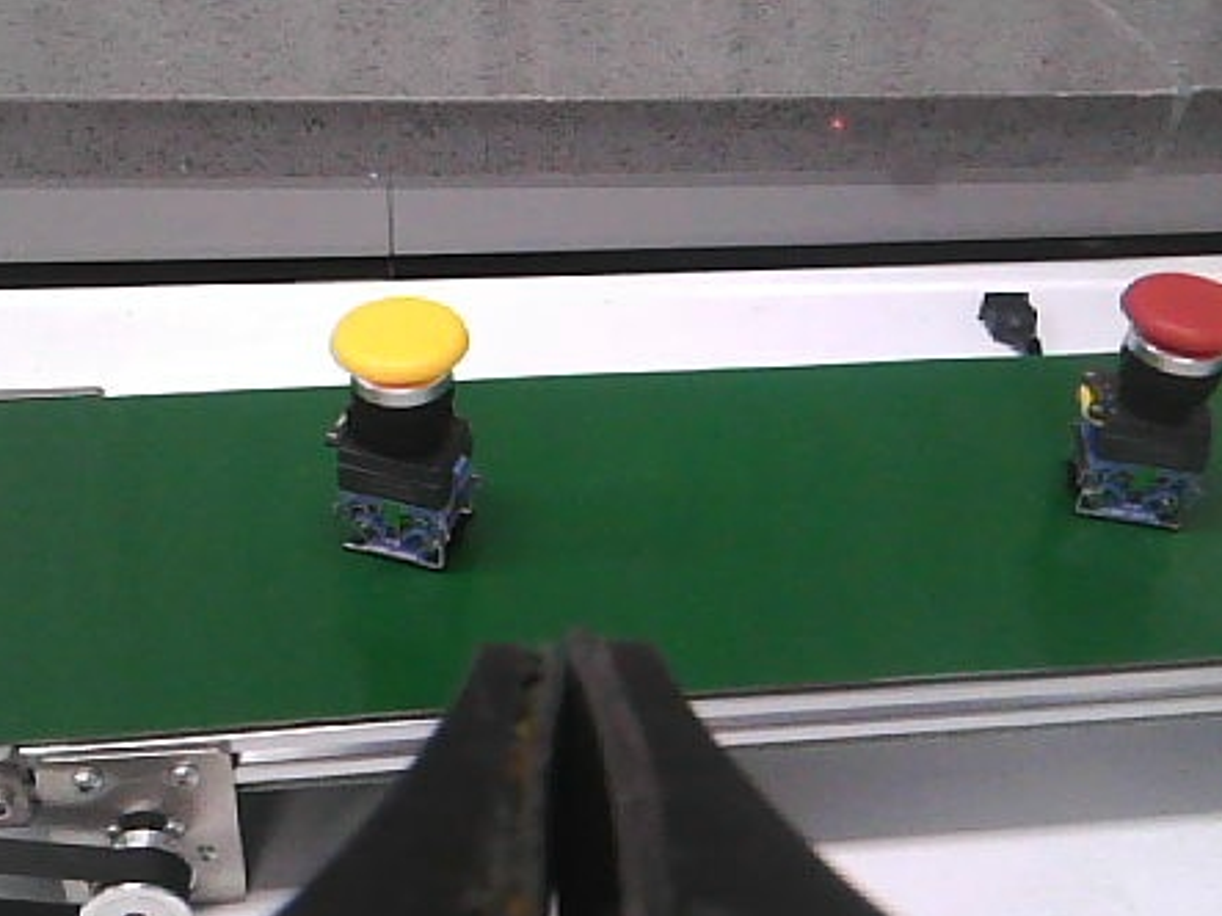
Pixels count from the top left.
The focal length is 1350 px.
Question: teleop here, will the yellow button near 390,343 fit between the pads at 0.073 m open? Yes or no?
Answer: Yes.

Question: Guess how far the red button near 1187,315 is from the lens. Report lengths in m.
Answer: Roughly 0.394 m.

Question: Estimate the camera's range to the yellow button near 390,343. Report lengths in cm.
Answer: Roughly 36.8 cm.

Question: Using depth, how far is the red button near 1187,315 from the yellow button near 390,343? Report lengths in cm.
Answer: Roughly 22.9 cm.

